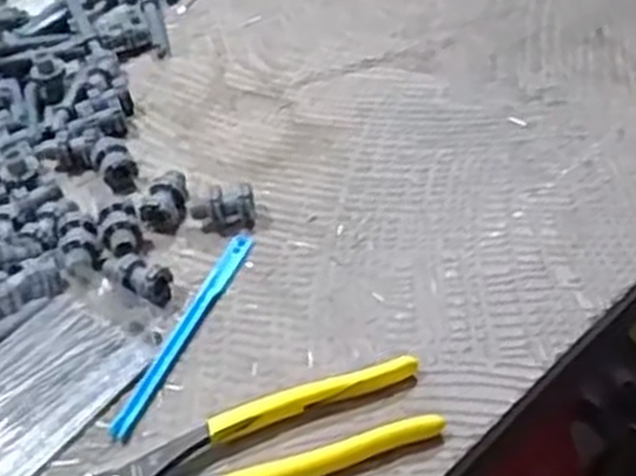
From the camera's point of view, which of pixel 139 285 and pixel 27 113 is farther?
pixel 27 113

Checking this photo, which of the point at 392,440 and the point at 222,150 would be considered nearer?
the point at 392,440

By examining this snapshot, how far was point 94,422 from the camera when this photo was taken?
0.487m

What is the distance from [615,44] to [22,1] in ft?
1.561

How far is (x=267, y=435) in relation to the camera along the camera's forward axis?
1.527 ft

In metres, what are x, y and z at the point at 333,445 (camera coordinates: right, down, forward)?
(0.008, 0.099, 0.454)

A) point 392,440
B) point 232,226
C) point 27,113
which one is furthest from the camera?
point 27,113

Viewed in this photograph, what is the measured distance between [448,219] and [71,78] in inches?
12.09

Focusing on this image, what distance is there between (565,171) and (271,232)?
180mm

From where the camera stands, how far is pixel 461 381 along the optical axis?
0.472m

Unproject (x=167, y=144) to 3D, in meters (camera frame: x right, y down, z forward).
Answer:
(-0.101, -0.063, 0.635)

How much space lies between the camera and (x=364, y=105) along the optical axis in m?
0.633

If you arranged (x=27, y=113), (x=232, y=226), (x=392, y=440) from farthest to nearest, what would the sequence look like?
(x=27, y=113)
(x=232, y=226)
(x=392, y=440)

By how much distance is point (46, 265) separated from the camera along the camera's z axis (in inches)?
21.43

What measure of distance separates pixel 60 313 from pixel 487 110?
11.56 inches

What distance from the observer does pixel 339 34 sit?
27.14 inches

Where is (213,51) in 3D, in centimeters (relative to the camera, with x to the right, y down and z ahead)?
(-7.8, -14.0, 70.1)

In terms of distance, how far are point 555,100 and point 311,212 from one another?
0.179 meters

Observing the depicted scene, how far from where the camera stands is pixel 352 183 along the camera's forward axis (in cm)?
58.2

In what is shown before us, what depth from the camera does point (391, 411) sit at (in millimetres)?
466

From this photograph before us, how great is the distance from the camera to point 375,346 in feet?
1.619

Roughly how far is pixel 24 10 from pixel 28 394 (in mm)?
378

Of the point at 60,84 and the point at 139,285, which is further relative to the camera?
the point at 60,84
